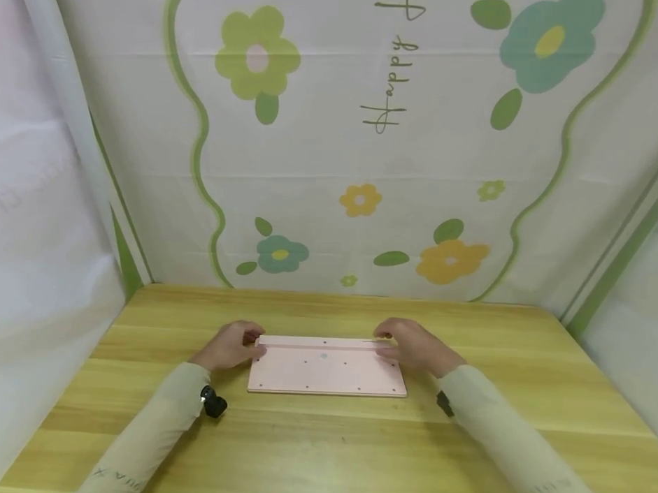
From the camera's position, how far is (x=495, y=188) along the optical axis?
639mm

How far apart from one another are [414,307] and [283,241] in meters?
0.375

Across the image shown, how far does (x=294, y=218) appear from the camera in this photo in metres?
0.675

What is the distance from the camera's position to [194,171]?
0.594 metres

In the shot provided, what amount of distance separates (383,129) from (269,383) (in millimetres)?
533

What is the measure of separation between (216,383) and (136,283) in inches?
14.31

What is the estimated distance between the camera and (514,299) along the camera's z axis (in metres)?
0.844

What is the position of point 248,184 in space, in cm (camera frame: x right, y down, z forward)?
(-15.7, -13.5, 61.6)

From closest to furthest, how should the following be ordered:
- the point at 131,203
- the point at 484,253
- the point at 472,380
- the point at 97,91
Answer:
the point at 472,380
the point at 97,91
the point at 131,203
the point at 484,253

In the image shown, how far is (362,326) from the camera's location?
2.589 feet

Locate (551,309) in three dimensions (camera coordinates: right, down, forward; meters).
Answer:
(0.527, 0.167, 0.840)

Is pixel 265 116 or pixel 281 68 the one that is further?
pixel 265 116

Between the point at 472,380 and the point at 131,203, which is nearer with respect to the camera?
the point at 472,380

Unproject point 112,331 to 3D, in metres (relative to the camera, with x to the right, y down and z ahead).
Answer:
(-0.458, 0.201, 0.642)

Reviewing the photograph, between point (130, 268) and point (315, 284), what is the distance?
0.439 m

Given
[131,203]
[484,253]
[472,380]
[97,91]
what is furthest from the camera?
[484,253]

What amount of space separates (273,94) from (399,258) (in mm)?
457

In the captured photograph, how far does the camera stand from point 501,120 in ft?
1.827

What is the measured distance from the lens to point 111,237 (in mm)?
608

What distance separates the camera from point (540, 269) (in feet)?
2.561

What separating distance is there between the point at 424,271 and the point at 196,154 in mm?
567

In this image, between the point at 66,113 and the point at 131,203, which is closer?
the point at 66,113

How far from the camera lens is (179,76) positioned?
490 millimetres
